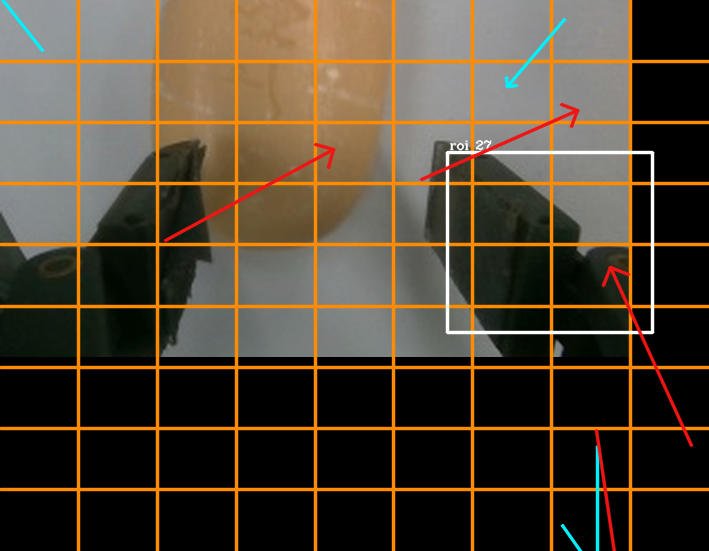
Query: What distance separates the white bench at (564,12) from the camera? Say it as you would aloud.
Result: thirteen centimetres
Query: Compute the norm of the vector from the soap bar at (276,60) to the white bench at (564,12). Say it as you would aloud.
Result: eight centimetres
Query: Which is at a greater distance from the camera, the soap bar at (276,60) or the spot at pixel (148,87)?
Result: the spot at pixel (148,87)
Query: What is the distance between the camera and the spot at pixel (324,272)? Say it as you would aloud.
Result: fourteen centimetres
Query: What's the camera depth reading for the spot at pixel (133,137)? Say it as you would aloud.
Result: thirteen centimetres
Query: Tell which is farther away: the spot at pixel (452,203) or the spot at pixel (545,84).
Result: the spot at pixel (545,84)
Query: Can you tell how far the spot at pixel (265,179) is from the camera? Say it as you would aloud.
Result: eleven centimetres
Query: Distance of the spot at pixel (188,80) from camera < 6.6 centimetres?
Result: nope
